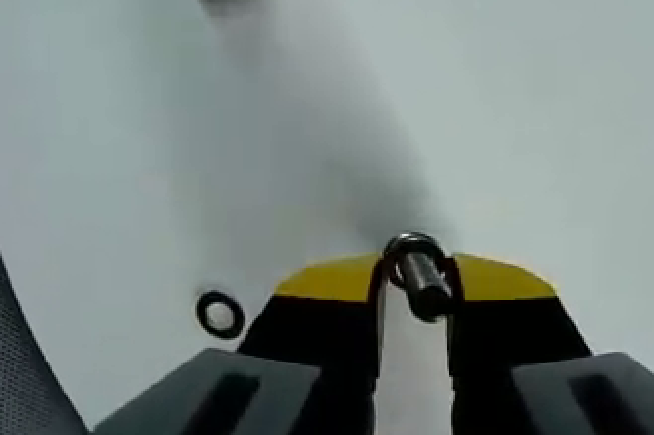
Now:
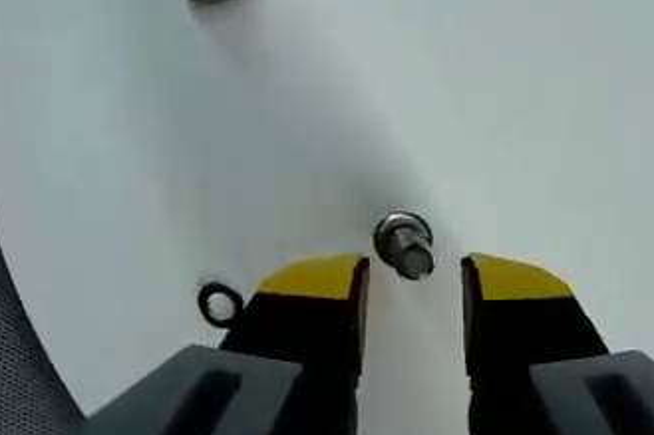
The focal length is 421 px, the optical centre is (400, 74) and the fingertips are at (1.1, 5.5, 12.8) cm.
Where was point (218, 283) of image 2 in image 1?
[218, 291]
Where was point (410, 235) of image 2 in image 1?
[425, 266]
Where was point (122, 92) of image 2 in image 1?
[126, 86]
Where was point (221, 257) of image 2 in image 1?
[222, 264]
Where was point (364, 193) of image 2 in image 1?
[374, 202]
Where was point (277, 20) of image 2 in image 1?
[292, 15]
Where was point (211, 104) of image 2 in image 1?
[219, 103]
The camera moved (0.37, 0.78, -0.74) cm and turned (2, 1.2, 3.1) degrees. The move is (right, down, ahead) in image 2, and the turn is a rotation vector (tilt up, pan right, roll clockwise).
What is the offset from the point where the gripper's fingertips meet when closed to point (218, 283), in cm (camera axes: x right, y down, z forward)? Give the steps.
Same point in image 1: (218, 291)
Lens distortion: too large to triangulate
Depth ≈ 13.4 cm
Right of the camera ≈ -6.9 cm
Down from the camera ≈ 7.9 cm
Offset = (right, down, depth) - fingertips = (-6.9, 7.9, 13.4) - (1.1, 5.5, 12.8) = (-8.0, 2.4, 0.6) cm
Between the fingers? no
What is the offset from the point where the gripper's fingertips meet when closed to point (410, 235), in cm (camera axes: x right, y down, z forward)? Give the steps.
Same point in image 1: (425, 266)
Lens distortion: too large to triangulate
Depth ≈ 13.4 cm
Right of the camera ≈ 0.3 cm
Down from the camera ≈ 5.4 cm
Offset = (right, down, depth) - fingertips = (0.3, 5.4, 13.4) - (1.1, 5.5, 12.8) = (-0.8, -0.1, 0.6) cm
Between the fingers? maybe
